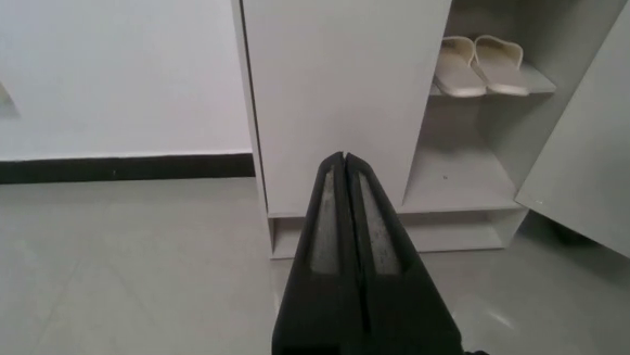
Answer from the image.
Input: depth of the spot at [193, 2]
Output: 70.6 centimetres
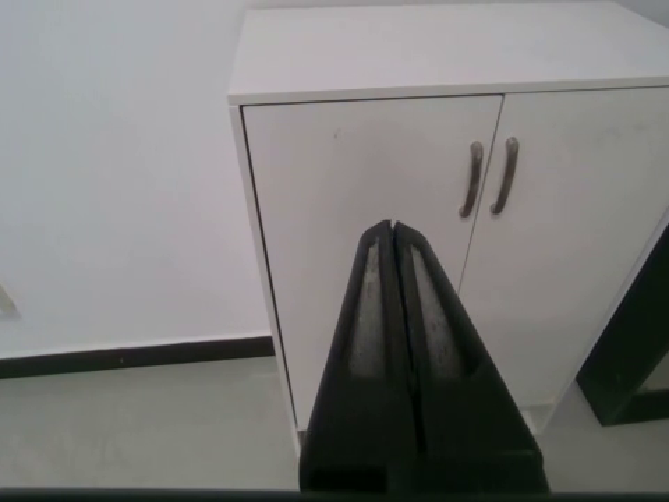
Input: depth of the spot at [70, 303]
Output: 102.8 centimetres
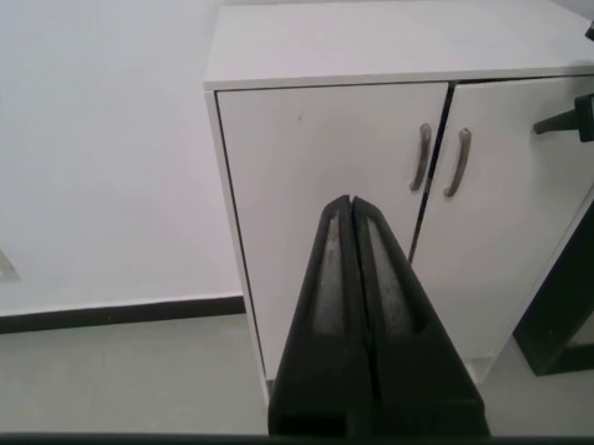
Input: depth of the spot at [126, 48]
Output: 69.9 centimetres
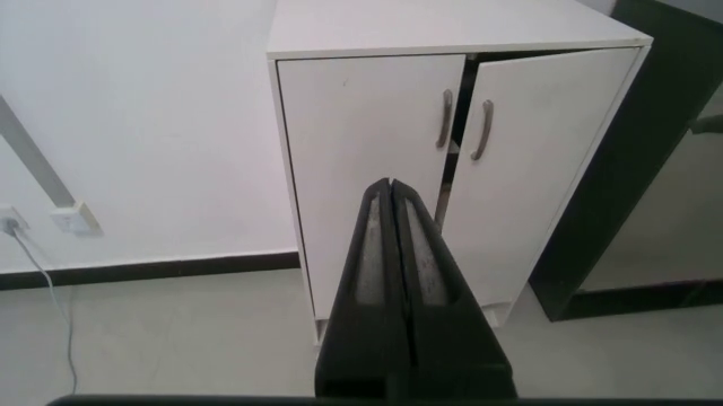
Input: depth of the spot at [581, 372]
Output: 105.2 centimetres
